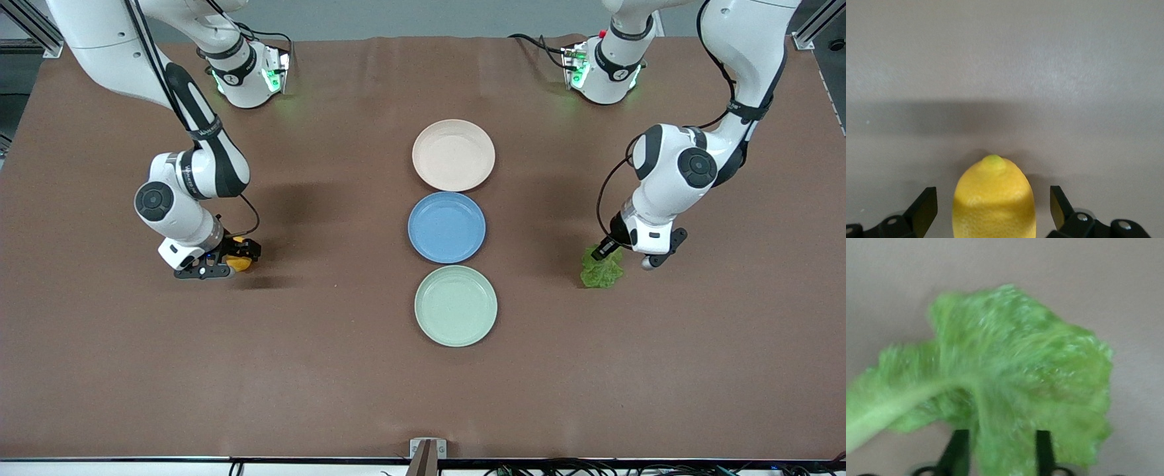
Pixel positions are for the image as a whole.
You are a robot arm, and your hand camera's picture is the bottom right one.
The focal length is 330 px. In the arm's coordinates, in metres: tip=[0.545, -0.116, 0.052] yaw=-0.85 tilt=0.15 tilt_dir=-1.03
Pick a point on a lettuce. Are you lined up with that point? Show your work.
Lettuce: pixel (1003, 369)
Where the gripper would land: (1000, 457)
Error right in the image ≈ 0.005 m
Error up in the image ≈ 0.042 m
Image right, in the arm's axes = (cos(yaw), sin(yaw)) = (cos(-0.85), sin(-0.85)) = (0.660, -0.751)
Image up, in the arm's axes = (-sin(yaw), cos(yaw)) = (0.751, 0.660)
Move = error right * image right + error up * image up = 0.005 * (0.660, -0.751) + 0.042 * (0.751, 0.660) = (0.035, 0.024) m
Goal = tip + move = (0.545, -0.116) + (0.035, 0.024) = (0.580, -0.092) m
Length of the move = sqrt(0.035^2 + 0.024^2) = 0.042 m
Lined up (within 0.02 m)? 0.042 >= 0.02, so no
